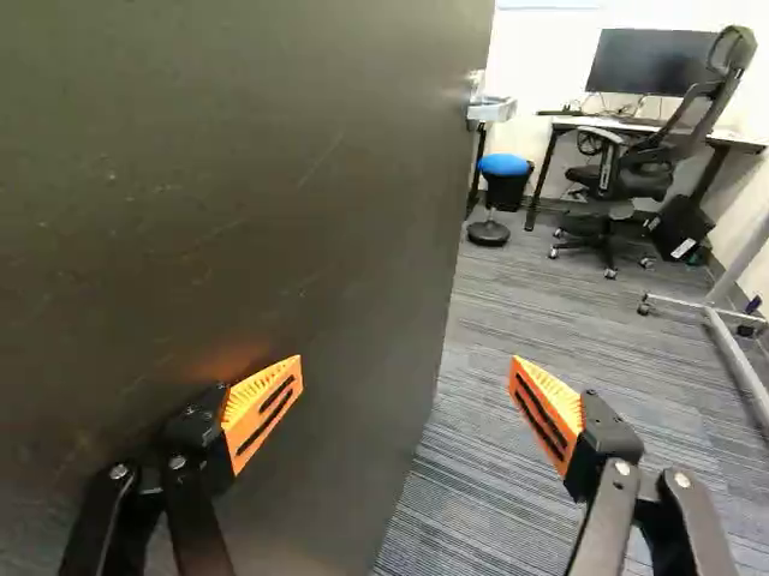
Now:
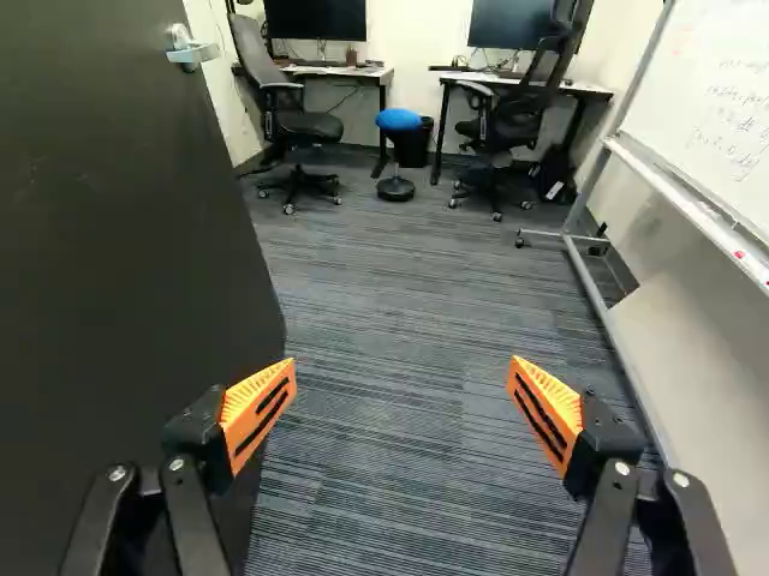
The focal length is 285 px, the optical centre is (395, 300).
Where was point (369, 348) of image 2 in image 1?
[462, 423]
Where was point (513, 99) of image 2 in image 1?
[647, 147]
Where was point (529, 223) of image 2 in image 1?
[650, 285]
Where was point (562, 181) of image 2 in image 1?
[695, 239]
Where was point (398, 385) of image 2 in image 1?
[498, 482]
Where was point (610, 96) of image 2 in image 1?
[763, 148]
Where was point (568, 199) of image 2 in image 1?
[701, 260]
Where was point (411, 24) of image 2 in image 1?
[522, 71]
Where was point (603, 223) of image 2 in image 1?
[756, 297]
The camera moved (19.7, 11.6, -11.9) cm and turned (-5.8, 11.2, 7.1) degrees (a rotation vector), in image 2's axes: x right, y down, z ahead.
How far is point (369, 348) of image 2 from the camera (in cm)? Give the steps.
Same point in image 1: (462, 423)
Lens distortion: small
With the camera's turn undone = (462, 423) rotated by (5.8, -11.2, -7.1) degrees = (416, 382)
Parallax in x = 416 − 369 = 47 px
Pixels from centre = 416 − 395 = 21 px
Depth = (focal length × move right − pixels from centre × move ahead) ÷ parallax = (285 × 19.7 − 21 × (-11.9)) ÷ 47 = (5614.5 − (-249.9)) ÷ 47 = 5864.4 ÷ 47 = 124.8 cm
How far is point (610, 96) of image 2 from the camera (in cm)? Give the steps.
Same point in image 1: (763, 148)
Lens distortion: too large to triangulate
Estimated depth ≈ 199.0 cm
